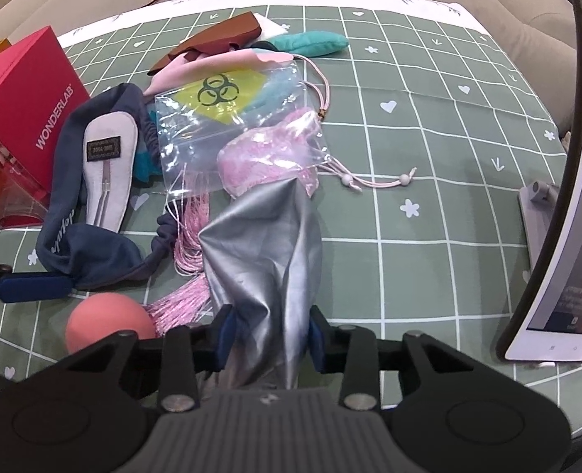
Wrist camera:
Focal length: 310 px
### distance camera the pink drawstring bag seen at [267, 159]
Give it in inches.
Close to 7 in.

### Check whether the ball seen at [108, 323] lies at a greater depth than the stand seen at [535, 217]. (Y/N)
N.

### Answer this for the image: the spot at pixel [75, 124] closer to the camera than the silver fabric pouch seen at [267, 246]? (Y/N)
N.

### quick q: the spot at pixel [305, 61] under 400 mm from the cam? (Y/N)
Y.

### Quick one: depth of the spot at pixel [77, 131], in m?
0.18 m or so.

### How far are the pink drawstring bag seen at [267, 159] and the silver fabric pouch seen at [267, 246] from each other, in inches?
Approximately 2 in.

